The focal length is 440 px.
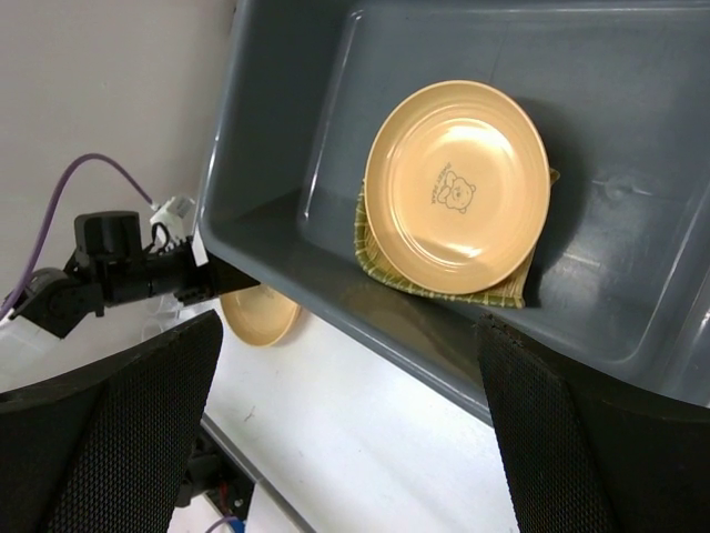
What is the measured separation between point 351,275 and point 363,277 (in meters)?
0.015

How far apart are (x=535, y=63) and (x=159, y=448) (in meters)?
0.446

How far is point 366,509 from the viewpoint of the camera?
54.6 cm

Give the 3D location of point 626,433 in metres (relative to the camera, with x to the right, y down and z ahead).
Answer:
(0.038, 0.025, 0.063)

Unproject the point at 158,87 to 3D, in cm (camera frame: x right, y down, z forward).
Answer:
(-35.4, -30.1, 73.8)

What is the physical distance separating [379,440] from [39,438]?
0.511m

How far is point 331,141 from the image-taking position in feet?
1.907

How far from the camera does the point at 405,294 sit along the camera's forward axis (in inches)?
18.55

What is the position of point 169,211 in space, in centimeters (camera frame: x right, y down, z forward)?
(-27.1, -7.2, 60.0)

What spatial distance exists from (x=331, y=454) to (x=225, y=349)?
0.272 metres

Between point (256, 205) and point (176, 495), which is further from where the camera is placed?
point (256, 205)

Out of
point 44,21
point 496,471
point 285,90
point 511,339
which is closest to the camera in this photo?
point 511,339

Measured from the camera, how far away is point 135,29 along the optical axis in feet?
2.245

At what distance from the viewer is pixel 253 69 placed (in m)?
0.500

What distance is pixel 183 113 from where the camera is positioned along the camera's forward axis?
0.785 m

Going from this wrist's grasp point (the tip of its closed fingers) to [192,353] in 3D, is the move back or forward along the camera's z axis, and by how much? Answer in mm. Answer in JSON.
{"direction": "back", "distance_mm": 26}

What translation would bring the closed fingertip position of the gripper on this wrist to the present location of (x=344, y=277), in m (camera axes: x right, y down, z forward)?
(-0.017, -0.004, 0.333)

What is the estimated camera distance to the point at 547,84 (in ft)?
1.343

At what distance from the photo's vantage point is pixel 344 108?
1.862 ft

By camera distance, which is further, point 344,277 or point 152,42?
point 152,42

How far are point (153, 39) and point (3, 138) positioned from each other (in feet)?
0.883

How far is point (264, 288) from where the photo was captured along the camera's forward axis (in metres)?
0.671

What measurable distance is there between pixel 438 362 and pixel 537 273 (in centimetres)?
15.2

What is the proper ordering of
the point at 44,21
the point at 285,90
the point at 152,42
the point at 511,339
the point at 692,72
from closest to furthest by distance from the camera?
the point at 511,339 < the point at 692,72 < the point at 285,90 < the point at 44,21 < the point at 152,42

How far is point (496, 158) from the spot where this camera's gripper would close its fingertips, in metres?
0.286

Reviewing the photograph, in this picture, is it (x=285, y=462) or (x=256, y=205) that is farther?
(x=285, y=462)

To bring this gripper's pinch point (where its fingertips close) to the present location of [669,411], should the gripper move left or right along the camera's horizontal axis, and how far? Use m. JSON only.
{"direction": "right", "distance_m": 0.053}
